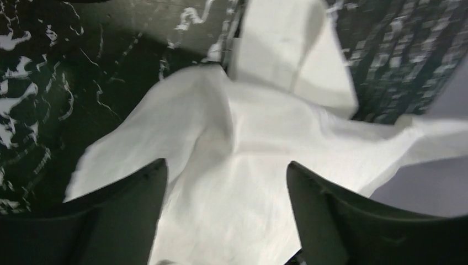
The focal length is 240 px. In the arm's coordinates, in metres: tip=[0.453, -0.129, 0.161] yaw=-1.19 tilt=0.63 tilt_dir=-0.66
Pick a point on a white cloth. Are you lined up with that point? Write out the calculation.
White cloth: pixel (243, 166)
Where the gripper would land if lowered straight down: (162, 97)
Gap right in the picture ≈ 0.076 m
Gap up in the picture ≈ -0.096 m
Picture right, in the arm's axes = (cos(yaw), sin(yaw)) = (cos(-1.19), sin(-1.19)) = (0.372, -0.928)
Picture up, in the arm's axes = (-sin(yaw), cos(yaw)) = (0.928, 0.372)
Move = gap right × picture right + gap up × picture up = 0.076 × (0.372, -0.928) + (-0.096) × (0.928, 0.372) = (-0.061, -0.106) m
Goal = tip + move = (0.453, -0.129) + (-0.061, -0.106) = (0.392, -0.235) m
Distance to move = √((-0.061)² + (-0.106)²) = 0.122 m
Lined up (within 0.02 m)? 0.122 ≥ 0.02, so no
